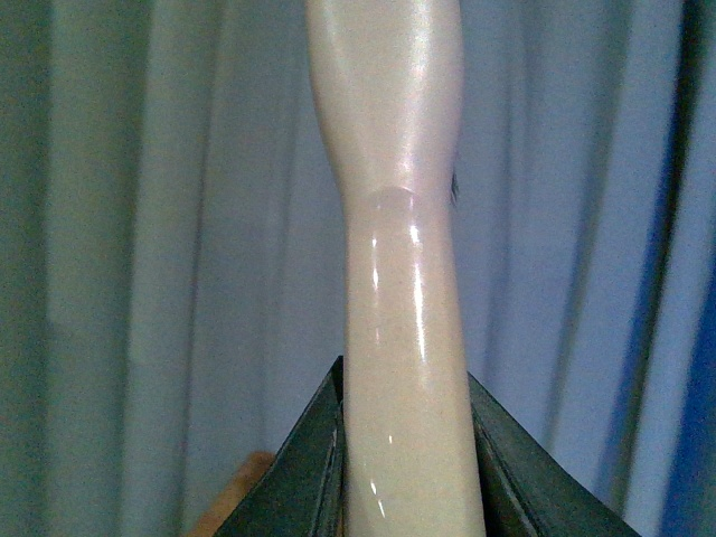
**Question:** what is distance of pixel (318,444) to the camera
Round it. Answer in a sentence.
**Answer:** The camera's distance to pixel (318,444) comes out to 7 cm.

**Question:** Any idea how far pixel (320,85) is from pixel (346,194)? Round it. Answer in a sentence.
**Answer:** The vector from pixel (320,85) to pixel (346,194) has a length of 3 cm.

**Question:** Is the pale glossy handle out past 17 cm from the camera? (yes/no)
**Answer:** no

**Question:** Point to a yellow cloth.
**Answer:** There isn't a yellow cloth in this view.

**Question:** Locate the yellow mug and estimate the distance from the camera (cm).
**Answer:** I don't see any yellow mug in this image.

